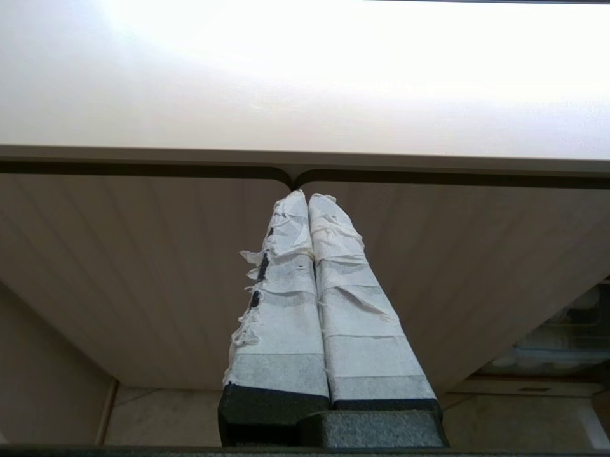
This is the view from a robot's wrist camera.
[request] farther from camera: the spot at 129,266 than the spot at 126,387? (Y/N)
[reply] N.
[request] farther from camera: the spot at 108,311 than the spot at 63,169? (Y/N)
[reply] Y.
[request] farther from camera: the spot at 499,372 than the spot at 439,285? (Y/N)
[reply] Y.
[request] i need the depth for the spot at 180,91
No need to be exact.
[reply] Approximately 16 inches.
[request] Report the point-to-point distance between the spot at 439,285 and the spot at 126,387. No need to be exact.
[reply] Approximately 36 inches.
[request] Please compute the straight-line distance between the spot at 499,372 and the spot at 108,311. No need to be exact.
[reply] Approximately 37 inches.
